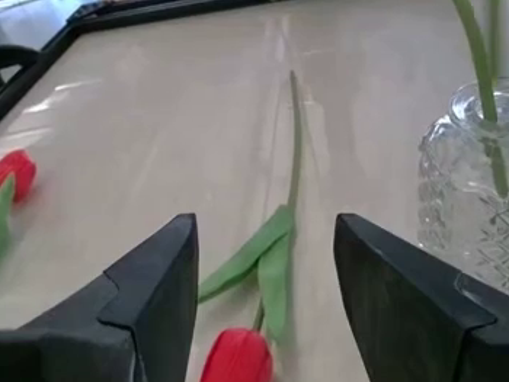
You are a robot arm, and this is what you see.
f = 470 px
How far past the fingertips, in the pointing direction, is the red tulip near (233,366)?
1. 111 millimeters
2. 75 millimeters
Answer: 2.
